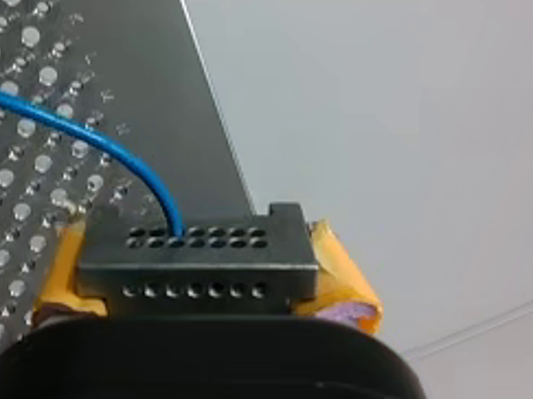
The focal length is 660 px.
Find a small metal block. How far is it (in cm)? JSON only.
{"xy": [237, 268], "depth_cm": 11.1}
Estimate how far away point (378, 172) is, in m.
1.05
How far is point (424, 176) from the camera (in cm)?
107.6
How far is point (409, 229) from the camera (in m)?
1.11
